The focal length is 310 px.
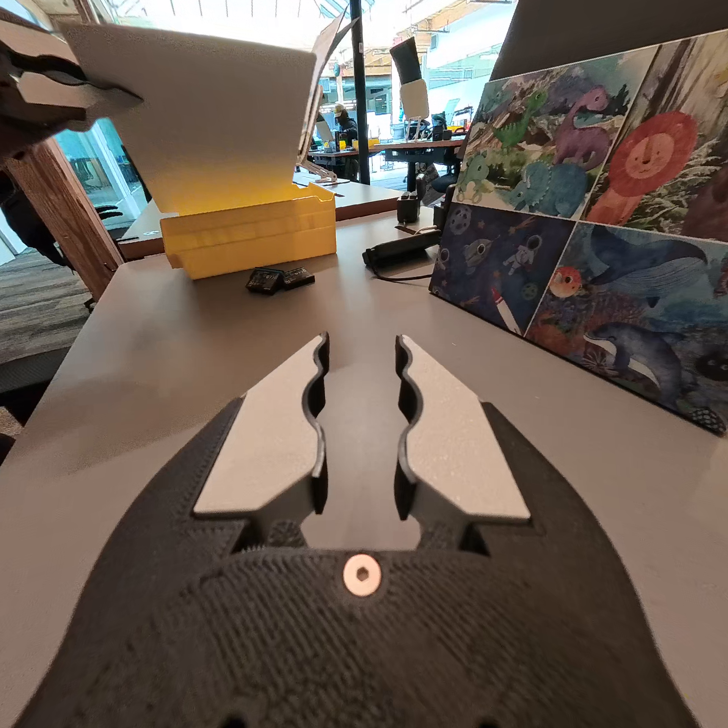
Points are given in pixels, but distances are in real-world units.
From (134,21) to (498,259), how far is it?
24.826 ft

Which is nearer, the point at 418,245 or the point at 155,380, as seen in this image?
the point at 155,380

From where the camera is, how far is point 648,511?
0.17m

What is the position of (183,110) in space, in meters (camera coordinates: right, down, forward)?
(-0.201, -0.282, 0.340)

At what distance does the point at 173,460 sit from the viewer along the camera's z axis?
0.07 metres

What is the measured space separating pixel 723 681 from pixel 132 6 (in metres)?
7.74

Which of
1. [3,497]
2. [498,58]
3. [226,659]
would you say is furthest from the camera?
[498,58]

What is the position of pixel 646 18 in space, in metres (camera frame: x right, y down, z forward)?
(0.212, -0.259, 0.229)

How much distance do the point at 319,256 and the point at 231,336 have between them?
0.944 ft

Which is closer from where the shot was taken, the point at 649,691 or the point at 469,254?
the point at 649,691

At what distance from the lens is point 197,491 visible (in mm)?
67

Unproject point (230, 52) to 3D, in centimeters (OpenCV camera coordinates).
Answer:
(-13.1, -30.5, 29.9)

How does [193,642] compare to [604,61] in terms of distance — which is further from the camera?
[604,61]

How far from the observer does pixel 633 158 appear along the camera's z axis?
224mm

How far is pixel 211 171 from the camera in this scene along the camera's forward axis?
1.432ft

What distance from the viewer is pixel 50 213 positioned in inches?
54.64

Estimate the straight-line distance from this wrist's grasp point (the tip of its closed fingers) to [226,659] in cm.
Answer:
12.5

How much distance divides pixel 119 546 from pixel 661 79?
0.37m

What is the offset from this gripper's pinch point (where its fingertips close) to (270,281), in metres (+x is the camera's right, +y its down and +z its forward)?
(-0.139, -0.108, 0.301)

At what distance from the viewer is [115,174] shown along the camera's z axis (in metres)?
4.73

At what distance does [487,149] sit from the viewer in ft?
1.05

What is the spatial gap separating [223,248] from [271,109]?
0.22 metres

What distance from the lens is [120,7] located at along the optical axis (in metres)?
4.44

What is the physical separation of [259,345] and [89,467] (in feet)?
0.57

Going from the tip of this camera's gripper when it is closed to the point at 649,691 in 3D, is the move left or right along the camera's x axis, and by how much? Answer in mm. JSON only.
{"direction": "right", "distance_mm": 39}

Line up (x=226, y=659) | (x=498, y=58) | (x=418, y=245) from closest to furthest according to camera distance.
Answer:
(x=226, y=659), (x=498, y=58), (x=418, y=245)

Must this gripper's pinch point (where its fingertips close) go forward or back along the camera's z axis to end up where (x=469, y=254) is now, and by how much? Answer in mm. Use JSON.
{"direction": "forward", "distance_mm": 202}
